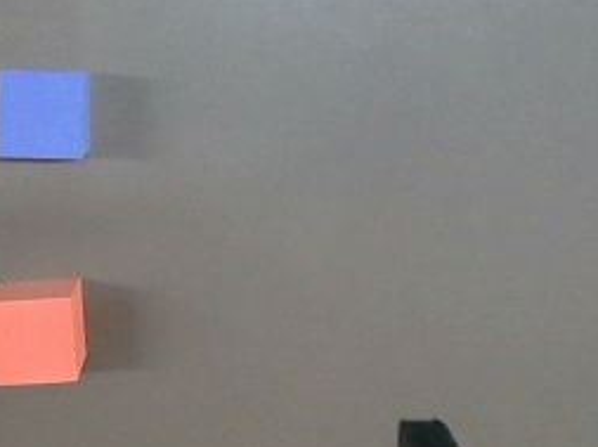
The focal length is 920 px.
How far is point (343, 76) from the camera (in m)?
0.69
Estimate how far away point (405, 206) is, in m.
0.70
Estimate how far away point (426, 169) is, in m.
0.70
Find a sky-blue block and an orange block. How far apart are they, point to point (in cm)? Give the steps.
Sky-blue block: pixel (39, 102), depth ≈ 63.2 cm
Orange block: pixel (34, 320), depth ≈ 64.4 cm
Difference in the image plane ≈ 15.3 cm
Depth difference = 64.4 - 63.2 = 1.2 cm
Straight-line distance = √(difference in the image plane² + depth difference²) = √(15.3² + 1.2²) = 15.3 cm
